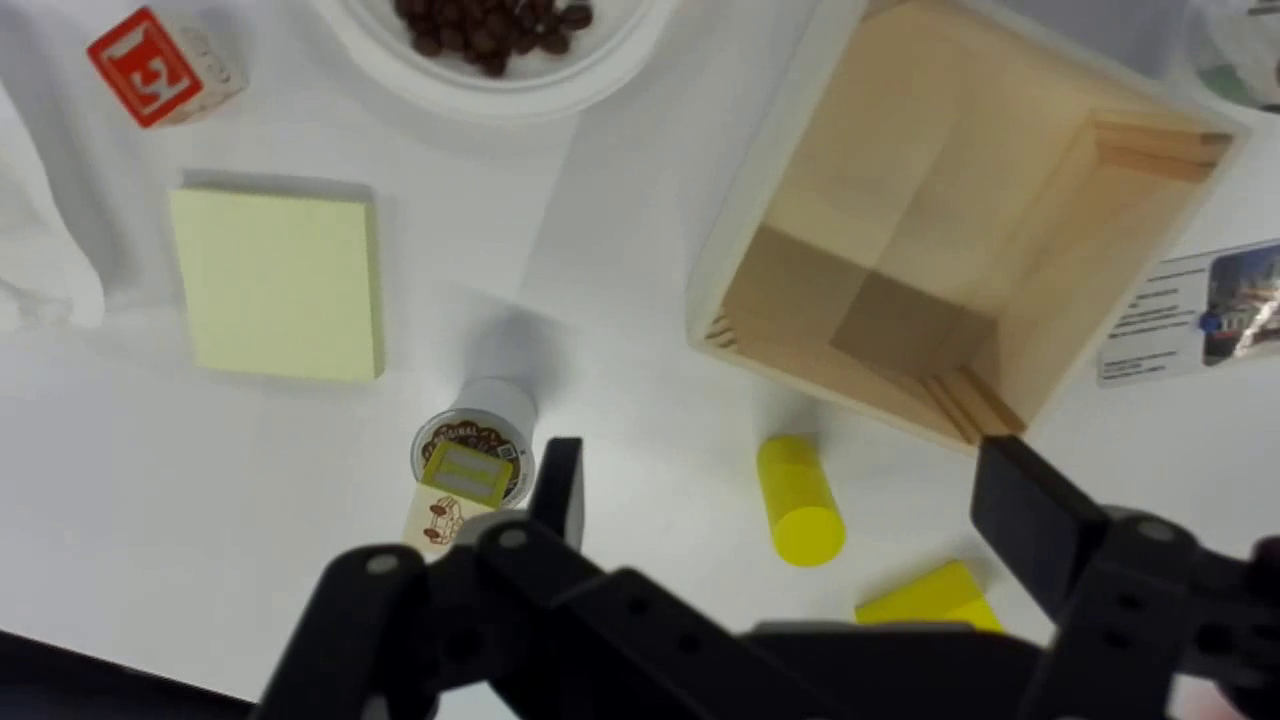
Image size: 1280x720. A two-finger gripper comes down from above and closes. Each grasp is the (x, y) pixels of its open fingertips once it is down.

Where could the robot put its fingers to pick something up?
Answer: [[279, 175], [289, 379]]

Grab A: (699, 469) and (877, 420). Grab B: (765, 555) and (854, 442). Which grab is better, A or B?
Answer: B

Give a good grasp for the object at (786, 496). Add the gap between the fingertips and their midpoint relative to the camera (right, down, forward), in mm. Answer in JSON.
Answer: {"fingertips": [[738, 511], [855, 479]], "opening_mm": 51, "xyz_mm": [64, 56, 313]}

